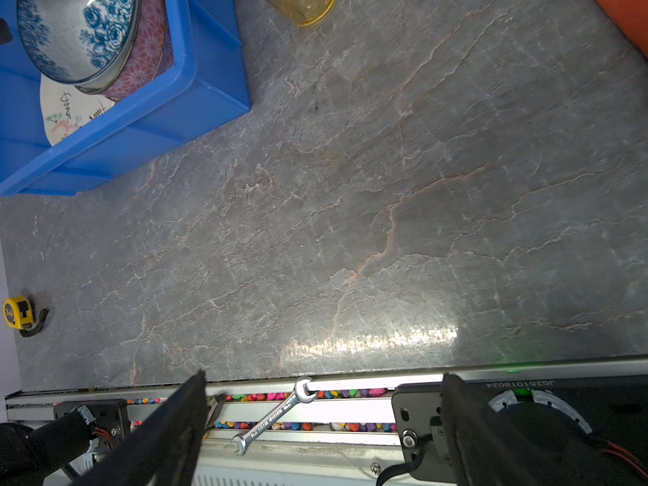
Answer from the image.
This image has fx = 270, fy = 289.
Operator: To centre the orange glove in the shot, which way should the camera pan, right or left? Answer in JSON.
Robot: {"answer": "right"}
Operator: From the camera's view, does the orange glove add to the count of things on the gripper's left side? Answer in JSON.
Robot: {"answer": "no"}
